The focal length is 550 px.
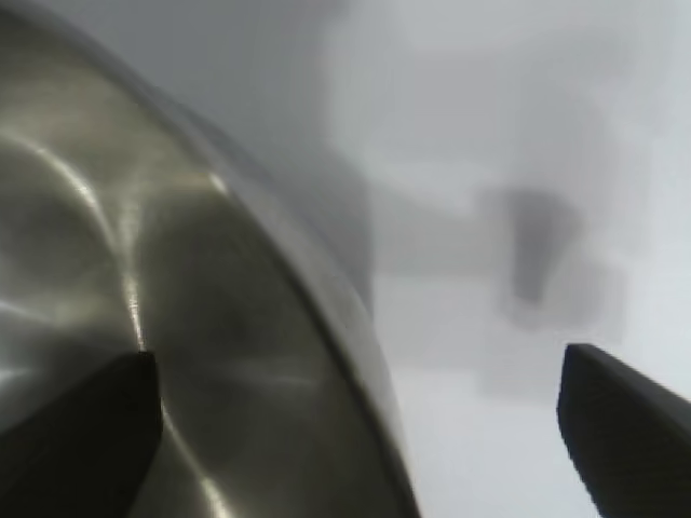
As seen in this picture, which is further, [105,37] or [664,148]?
[105,37]

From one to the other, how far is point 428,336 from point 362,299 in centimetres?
2.4

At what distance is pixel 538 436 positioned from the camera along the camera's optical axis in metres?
0.169

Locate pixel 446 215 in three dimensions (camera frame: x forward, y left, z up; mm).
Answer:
(168, -30, 10)

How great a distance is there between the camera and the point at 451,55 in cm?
16.2

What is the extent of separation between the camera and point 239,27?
0.174 meters

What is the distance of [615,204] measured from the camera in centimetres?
15.7

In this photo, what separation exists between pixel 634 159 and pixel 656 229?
20 mm

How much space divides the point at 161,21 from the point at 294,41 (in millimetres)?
45

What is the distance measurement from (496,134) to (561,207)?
1.12 inches

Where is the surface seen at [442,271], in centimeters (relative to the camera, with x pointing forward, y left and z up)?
(17.0, -2.9, -0.8)

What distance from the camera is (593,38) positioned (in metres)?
0.153

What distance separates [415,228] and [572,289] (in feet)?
0.161

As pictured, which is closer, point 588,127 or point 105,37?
point 588,127

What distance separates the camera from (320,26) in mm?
170

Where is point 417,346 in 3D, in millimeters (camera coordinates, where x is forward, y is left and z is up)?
(175, -22, -32)

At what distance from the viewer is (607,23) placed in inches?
5.98

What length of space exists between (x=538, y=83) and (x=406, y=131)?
0.039 meters

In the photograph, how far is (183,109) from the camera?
180mm

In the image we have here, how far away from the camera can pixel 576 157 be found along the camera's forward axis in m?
0.158
